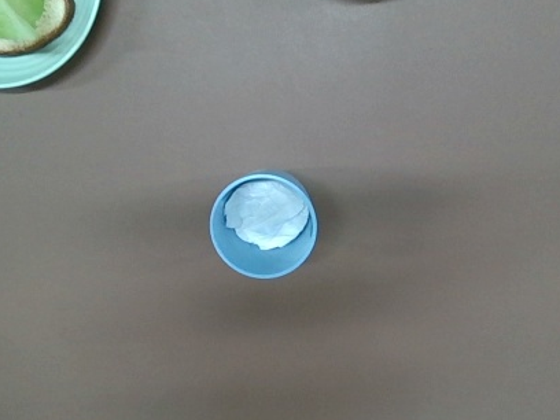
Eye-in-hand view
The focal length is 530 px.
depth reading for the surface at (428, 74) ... 46 cm.
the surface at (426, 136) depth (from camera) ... 47 cm.
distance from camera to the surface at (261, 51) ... 46 cm.
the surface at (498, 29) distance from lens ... 45 cm.
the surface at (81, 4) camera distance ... 46 cm.
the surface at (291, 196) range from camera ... 43 cm.
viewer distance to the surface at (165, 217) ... 50 cm.
